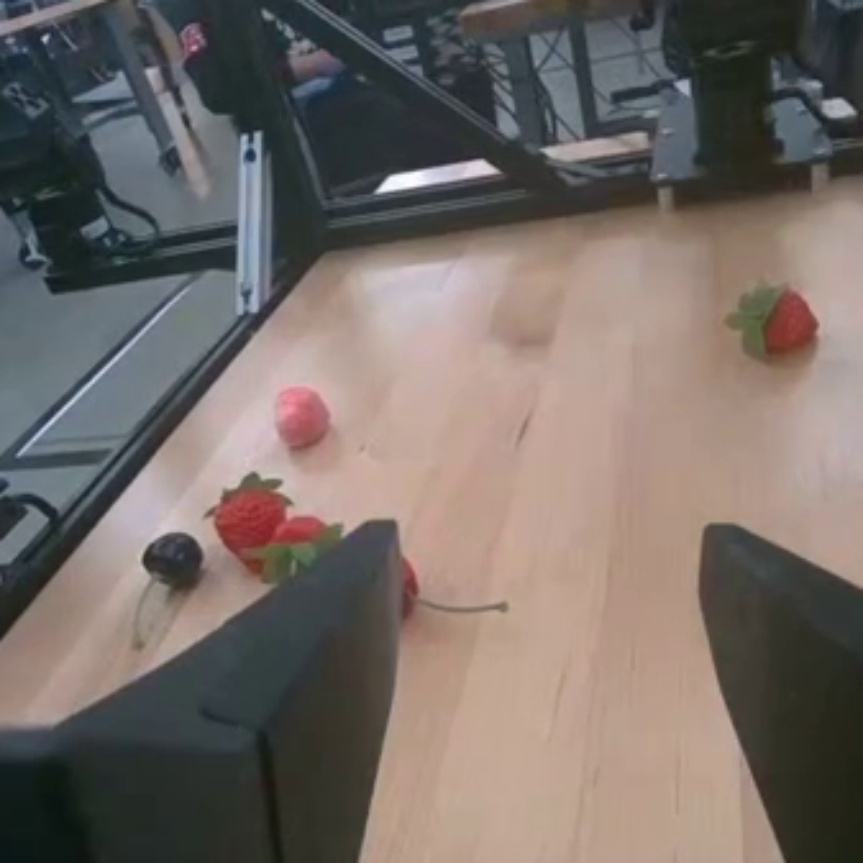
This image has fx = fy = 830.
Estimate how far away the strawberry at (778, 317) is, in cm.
39.8
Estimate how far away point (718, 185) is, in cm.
61.1
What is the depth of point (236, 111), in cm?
67.5
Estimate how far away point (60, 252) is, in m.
0.816
